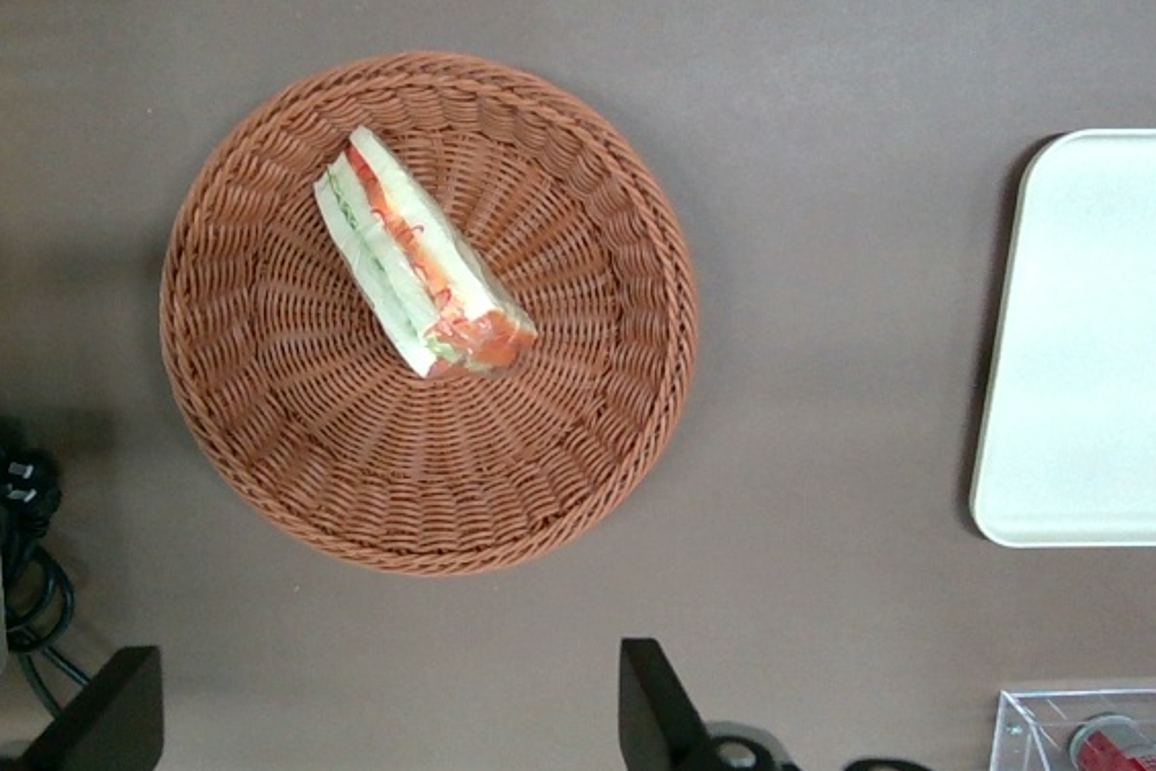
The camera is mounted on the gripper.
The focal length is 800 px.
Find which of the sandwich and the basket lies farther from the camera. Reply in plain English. The farther one is the basket.
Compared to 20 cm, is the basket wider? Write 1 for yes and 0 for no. 1
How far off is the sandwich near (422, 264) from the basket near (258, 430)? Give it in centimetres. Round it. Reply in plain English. About 17 cm, straight-line.
